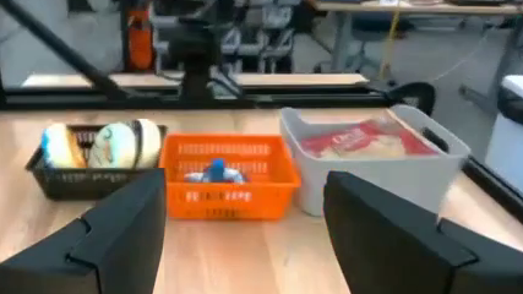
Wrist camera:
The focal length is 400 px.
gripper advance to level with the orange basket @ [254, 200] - 27.2 centimeters
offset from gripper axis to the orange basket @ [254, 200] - right: 4.2 centimeters, then down: 18.0 centimeters
